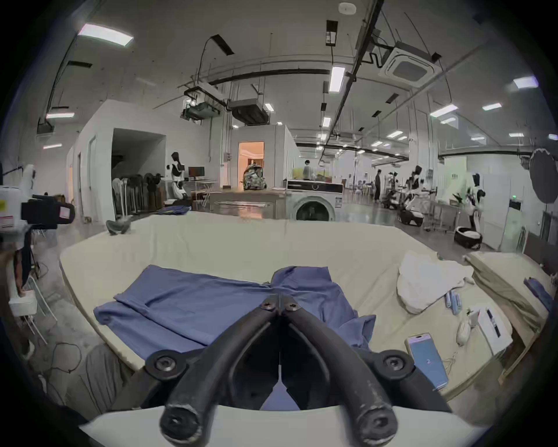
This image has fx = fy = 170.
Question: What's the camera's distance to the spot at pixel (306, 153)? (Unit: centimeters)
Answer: 803.3 cm.

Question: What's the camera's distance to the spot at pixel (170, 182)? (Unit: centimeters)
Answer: 346.4 cm.

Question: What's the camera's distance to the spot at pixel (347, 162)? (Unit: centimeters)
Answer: 700.5 cm.

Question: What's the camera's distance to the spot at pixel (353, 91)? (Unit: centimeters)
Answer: 529.3 cm.

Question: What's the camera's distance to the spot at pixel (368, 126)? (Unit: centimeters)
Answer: 685.9 cm.

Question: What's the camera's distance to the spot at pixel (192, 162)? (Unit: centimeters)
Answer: 528.8 cm.

